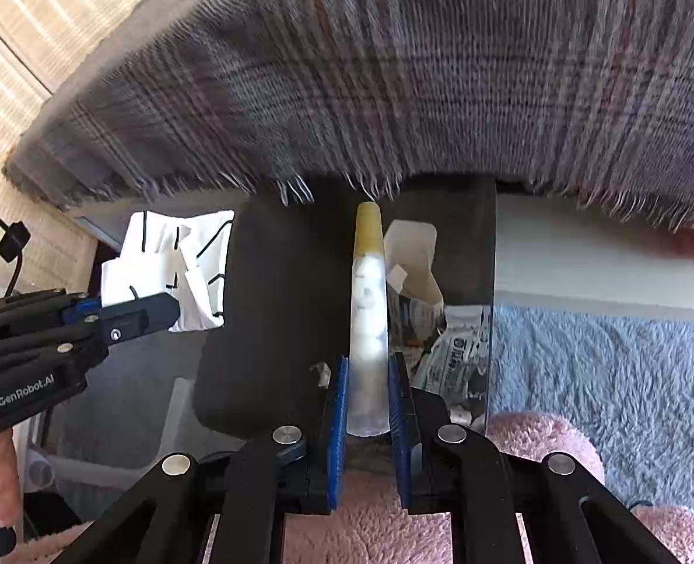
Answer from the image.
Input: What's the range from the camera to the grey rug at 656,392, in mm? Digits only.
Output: 287
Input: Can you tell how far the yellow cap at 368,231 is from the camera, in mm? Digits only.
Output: 157
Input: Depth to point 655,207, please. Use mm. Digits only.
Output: 157
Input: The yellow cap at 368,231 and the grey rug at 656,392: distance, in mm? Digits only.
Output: 402
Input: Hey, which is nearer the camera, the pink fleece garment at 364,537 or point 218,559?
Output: point 218,559
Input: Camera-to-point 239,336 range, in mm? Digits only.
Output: 238
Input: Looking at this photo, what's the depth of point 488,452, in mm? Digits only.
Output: 67
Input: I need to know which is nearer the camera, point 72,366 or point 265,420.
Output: point 72,366
